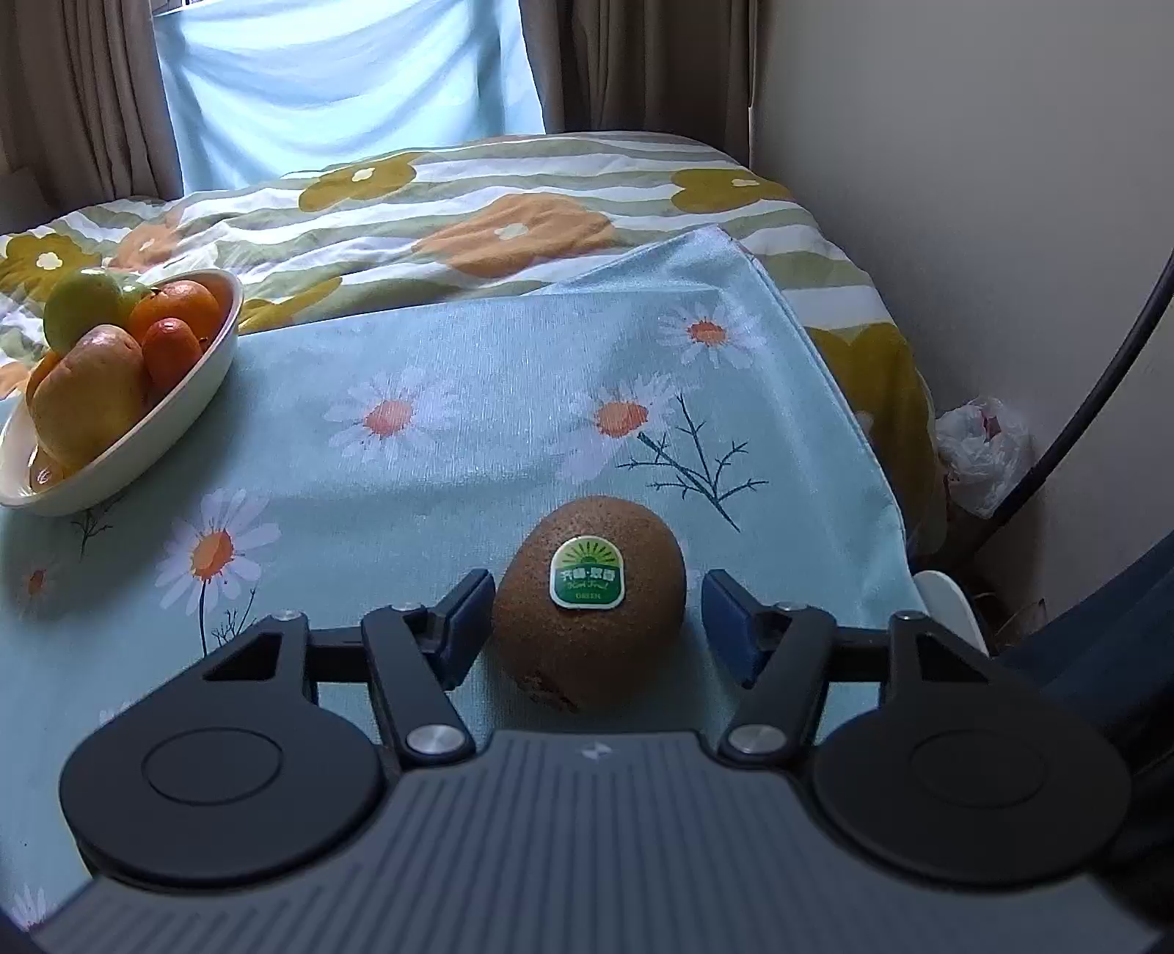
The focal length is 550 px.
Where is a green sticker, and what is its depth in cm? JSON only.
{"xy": [588, 564], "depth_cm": 12.2}
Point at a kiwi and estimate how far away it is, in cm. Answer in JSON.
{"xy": [577, 660], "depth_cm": 11.2}
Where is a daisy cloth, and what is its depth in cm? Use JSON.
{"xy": [368, 459], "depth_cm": 21.1}
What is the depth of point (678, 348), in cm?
25.4
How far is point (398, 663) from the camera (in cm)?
7.6
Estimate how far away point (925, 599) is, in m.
0.13
